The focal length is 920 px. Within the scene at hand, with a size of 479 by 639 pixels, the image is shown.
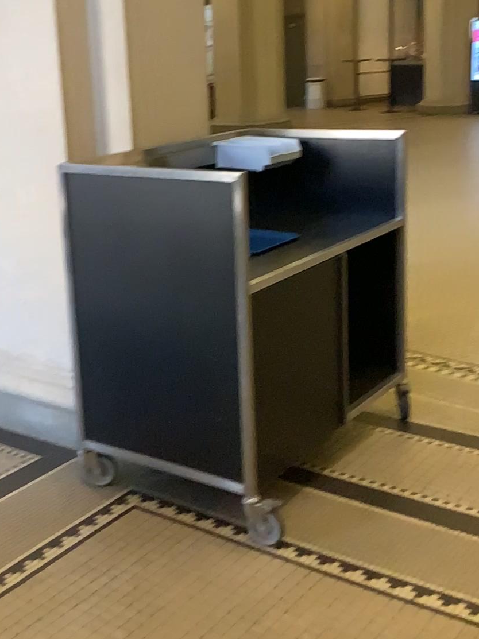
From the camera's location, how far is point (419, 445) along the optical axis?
364cm

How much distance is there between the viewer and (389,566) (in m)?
2.86

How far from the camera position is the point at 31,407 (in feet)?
12.6

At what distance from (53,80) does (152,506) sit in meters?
1.63

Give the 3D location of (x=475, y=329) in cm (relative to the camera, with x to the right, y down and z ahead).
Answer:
(124, 5, 488)

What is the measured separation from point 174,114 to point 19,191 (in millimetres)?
715

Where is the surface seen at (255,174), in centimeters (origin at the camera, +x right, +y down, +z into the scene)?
(7, -60, 378)

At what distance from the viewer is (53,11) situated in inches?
132

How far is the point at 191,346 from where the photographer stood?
2955 millimetres

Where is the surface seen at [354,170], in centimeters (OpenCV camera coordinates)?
(48, -62, 378)

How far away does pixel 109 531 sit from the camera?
3078 mm

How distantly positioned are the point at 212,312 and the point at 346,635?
0.99 metres

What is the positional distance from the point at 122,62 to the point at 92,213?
80 centimetres

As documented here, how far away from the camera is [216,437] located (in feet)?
9.82

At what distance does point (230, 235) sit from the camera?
2747 millimetres

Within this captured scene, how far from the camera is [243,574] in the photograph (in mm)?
2836
